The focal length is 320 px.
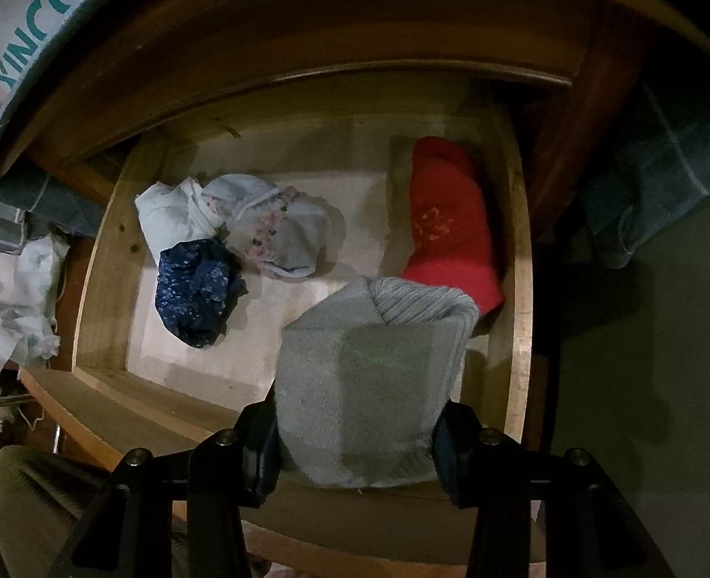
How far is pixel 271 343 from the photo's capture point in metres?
0.244

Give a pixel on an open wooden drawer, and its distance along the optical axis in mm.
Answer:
[521,256], 148 mm

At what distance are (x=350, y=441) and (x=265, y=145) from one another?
304 millimetres

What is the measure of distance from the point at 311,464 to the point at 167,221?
0.272 metres

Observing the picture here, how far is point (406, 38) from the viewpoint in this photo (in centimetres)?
8.9

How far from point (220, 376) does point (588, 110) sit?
0.308 meters

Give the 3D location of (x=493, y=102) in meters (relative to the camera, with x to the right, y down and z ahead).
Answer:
(0.098, -0.134, 0.181)

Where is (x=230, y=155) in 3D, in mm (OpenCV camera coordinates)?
(-137, -148, 307)

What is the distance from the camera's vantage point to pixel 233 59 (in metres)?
0.100

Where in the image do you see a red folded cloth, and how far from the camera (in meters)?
(447, 220), 0.177 meters

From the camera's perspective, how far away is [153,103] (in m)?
0.121

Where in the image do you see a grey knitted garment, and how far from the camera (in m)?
[360,384], 0.083 m

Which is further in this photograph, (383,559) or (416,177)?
(416,177)

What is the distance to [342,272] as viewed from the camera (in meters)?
0.246

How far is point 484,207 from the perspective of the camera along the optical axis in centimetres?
18.2

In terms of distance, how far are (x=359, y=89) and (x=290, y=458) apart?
27.2 centimetres

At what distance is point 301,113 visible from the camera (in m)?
0.275

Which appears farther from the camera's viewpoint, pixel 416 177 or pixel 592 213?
pixel 416 177

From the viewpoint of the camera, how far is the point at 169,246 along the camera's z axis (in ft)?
0.857

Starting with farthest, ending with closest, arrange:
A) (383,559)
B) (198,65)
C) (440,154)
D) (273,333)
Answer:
(273,333) → (440,154) → (198,65) → (383,559)
